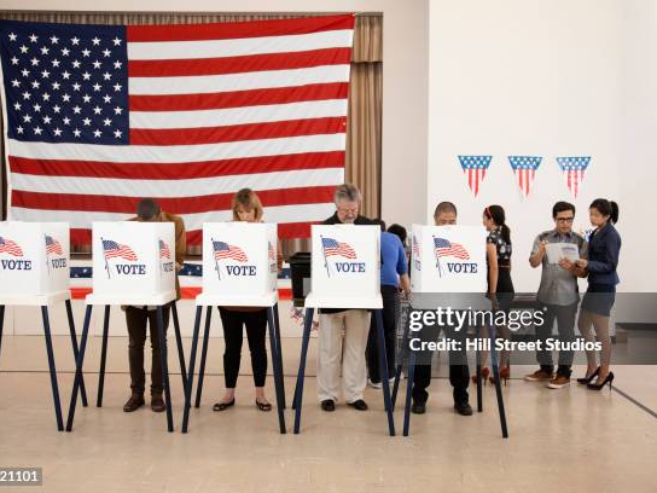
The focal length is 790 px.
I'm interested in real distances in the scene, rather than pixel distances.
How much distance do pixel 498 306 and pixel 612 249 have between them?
819mm

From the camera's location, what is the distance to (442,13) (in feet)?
23.6

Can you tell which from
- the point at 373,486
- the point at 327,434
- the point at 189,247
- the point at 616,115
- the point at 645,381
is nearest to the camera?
the point at 373,486

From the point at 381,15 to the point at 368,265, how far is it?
5392mm

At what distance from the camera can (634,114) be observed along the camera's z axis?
315 inches

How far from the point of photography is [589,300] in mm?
5188

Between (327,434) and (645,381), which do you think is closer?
(327,434)

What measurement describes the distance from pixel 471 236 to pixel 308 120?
419 cm

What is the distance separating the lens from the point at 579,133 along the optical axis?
717cm

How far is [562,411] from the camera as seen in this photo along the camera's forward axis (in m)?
4.71

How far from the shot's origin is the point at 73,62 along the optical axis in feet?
26.8

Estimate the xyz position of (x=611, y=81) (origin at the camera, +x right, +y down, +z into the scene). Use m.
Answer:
(2.56, -1.49, 7.14)

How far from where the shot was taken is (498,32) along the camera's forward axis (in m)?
7.16

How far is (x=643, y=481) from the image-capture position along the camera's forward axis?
3.46m

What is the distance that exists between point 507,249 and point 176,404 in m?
2.35

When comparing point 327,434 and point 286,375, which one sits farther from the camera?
point 286,375

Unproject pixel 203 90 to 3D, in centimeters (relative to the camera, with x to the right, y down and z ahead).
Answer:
(-129, -161, 815)

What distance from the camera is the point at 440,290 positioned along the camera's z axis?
13.4ft

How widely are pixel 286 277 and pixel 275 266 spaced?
10.4 ft

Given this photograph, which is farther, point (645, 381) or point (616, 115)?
point (616, 115)

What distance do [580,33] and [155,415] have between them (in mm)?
5073

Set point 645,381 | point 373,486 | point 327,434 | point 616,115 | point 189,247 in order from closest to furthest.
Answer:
point 373,486
point 327,434
point 645,381
point 616,115
point 189,247

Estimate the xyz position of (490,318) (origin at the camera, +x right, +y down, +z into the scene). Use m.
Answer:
(0.86, 0.38, 4.17)
